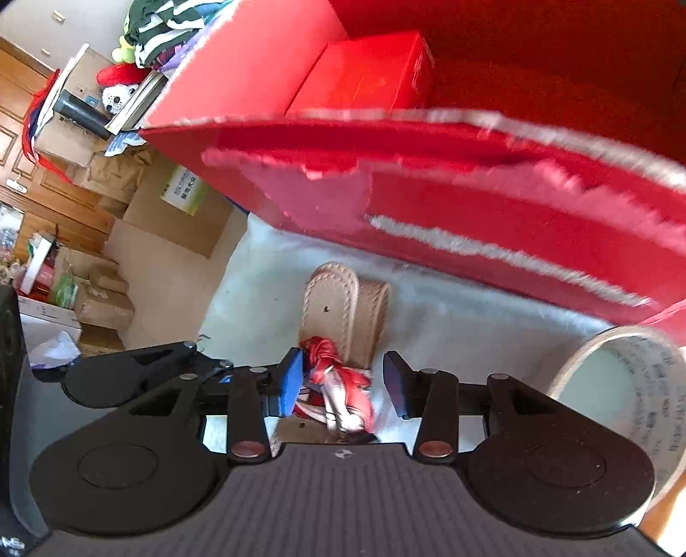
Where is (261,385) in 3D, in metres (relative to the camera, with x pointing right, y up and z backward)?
(-0.025, -0.033, -0.092)

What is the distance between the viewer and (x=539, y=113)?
180 mm

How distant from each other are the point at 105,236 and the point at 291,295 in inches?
93.30

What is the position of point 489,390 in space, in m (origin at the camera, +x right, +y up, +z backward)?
(0.041, -0.031, -0.079)

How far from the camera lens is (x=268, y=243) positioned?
0.801ft

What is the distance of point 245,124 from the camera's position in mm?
94

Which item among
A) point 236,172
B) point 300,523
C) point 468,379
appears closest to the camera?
point 300,523

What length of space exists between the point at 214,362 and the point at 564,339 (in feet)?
0.655

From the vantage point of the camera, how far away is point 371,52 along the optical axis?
20.2 cm

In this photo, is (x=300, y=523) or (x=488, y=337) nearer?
(x=300, y=523)

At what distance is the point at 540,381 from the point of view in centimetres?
14.7

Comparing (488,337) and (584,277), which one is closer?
(584,277)

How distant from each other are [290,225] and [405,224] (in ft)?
0.350

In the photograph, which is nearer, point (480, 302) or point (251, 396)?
point (251, 396)

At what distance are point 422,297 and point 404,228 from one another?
0.219 ft

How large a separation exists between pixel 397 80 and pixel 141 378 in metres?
0.237

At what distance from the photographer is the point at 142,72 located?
0.608 metres

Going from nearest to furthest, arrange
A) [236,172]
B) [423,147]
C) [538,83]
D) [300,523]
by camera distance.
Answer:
[300,523]
[423,147]
[236,172]
[538,83]

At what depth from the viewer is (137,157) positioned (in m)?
0.902

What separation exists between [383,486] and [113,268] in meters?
2.202

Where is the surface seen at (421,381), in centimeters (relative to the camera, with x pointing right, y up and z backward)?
(2.4, -3.2, -9.4)

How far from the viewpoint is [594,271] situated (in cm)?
8.9

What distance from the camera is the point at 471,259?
5.39 inches
